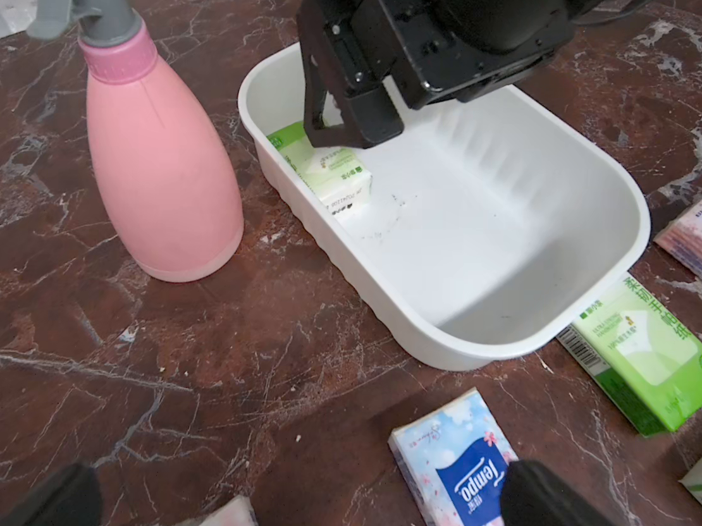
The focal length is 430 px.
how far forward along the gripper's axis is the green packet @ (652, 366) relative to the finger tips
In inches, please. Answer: 4.4 in along the approach axis.
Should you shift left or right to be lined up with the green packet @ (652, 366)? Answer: It's right for the green packet @ (652, 366).
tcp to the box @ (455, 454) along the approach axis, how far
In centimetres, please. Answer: It's 8.0 cm.
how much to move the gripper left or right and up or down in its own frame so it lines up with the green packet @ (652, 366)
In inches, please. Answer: It's 7.5 in to the right and 2.8 in down.
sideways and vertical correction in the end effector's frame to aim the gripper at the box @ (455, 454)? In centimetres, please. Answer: The sideways and vertical offset from the gripper's axis to the box @ (455, 454) is 7.7 cm to the right and 9.4 cm down.
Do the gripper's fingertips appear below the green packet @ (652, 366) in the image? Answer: Yes.
